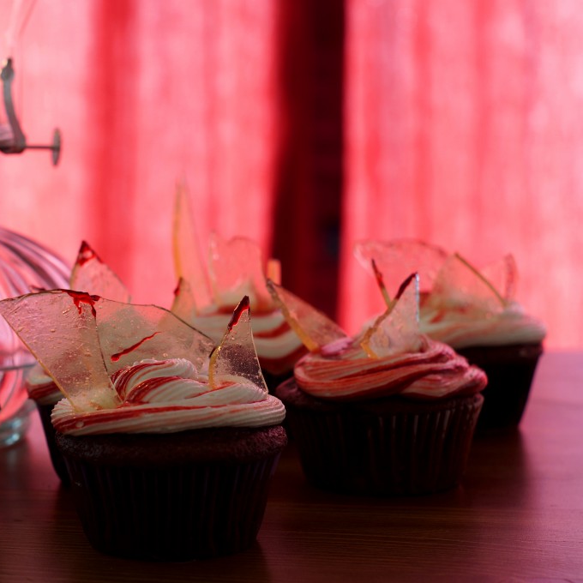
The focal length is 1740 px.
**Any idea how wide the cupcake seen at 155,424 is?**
68 millimetres.

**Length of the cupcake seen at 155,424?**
95 millimetres.

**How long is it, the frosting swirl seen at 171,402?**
67 millimetres.

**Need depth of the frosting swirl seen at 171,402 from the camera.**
521 millimetres.

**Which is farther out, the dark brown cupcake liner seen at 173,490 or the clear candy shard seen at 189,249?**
The clear candy shard.

